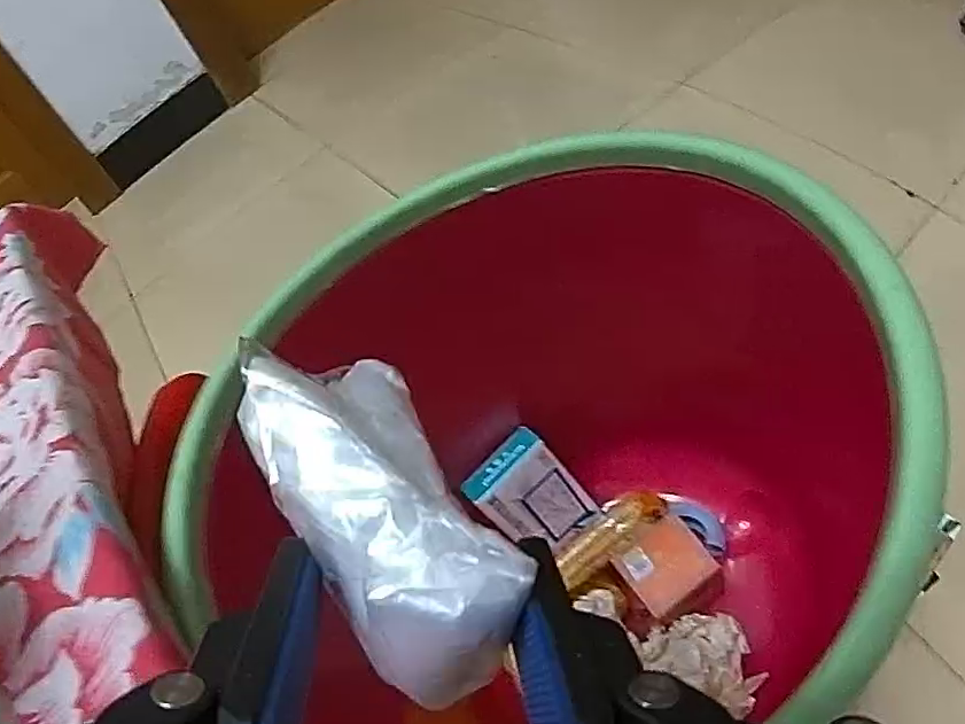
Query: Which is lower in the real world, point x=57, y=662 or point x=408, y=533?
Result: point x=57, y=662
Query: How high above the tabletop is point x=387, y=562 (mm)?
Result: 43 millimetres
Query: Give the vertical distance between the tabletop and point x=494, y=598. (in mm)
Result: 39 millimetres
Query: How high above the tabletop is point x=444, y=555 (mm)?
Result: 42 millimetres
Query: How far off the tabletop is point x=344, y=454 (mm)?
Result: 48 millimetres
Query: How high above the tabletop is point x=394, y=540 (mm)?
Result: 43 millimetres
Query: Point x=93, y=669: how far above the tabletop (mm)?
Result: 0 millimetres
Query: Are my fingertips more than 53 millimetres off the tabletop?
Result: no
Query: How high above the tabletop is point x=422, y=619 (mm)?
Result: 39 millimetres
